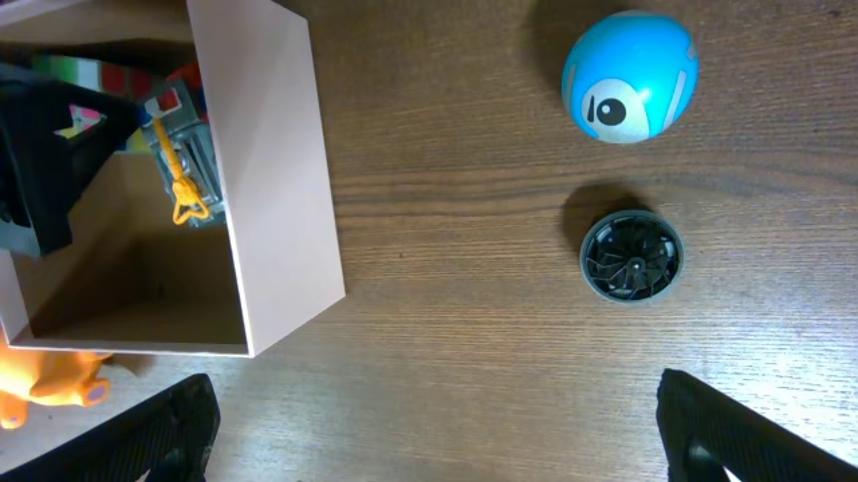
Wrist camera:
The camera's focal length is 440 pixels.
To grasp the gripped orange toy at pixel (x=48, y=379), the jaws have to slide left.
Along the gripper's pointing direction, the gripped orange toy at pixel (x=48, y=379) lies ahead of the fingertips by 18.9 centimetres.
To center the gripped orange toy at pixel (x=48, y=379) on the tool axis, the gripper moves 29.8 centimetres left and 17.0 centimetres down.
